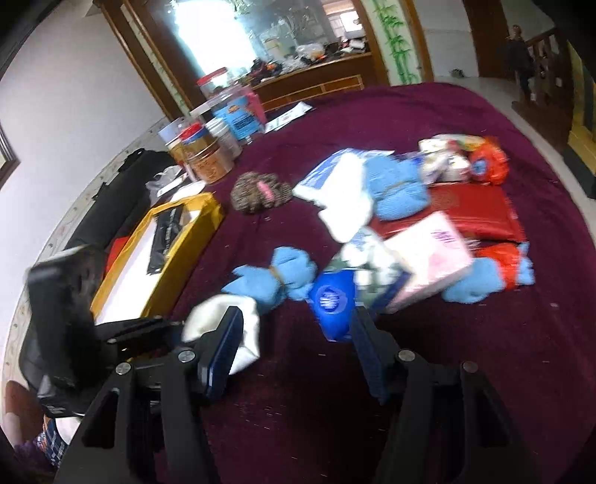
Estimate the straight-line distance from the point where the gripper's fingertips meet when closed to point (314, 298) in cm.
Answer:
5.3

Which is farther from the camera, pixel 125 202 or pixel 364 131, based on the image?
pixel 125 202

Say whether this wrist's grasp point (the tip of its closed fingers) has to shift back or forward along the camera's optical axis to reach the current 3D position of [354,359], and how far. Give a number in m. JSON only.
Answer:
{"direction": "forward", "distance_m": 0.029}

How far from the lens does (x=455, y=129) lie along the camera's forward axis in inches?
11.30

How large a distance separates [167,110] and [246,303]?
73.89 inches

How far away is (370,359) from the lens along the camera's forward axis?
0.080 m

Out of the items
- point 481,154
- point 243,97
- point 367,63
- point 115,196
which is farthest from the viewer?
point 115,196

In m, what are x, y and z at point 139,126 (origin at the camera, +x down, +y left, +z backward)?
(-0.989, 1.259, -1.301)

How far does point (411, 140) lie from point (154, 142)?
76.14 inches

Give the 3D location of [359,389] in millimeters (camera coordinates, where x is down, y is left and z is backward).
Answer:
(102, -46, -142)

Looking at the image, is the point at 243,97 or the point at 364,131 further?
the point at 243,97

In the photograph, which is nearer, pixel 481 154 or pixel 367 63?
pixel 481 154

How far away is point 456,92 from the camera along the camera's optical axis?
1.222 feet

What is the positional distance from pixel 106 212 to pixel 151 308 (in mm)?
1300

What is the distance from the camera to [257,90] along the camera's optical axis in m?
1.078

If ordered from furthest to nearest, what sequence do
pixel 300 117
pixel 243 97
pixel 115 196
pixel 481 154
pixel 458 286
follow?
1. pixel 115 196
2. pixel 300 117
3. pixel 243 97
4. pixel 481 154
5. pixel 458 286

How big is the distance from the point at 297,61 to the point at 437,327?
51.74 inches

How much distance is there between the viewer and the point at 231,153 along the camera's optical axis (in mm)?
505

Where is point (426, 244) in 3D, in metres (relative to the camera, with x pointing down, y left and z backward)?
(-0.005, -0.096, -0.152)

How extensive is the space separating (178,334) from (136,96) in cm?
201.4

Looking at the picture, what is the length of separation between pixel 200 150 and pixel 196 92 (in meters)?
1.385

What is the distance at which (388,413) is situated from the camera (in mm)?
122

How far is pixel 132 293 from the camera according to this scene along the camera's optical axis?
0.336 meters

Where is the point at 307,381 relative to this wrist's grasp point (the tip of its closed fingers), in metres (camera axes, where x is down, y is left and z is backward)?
(0.067, -0.007, -0.031)

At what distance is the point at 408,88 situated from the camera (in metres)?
0.457

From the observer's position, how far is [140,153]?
1.281m

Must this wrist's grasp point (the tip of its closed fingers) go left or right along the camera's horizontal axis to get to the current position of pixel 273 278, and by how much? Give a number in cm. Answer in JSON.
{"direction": "left", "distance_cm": 2.3}
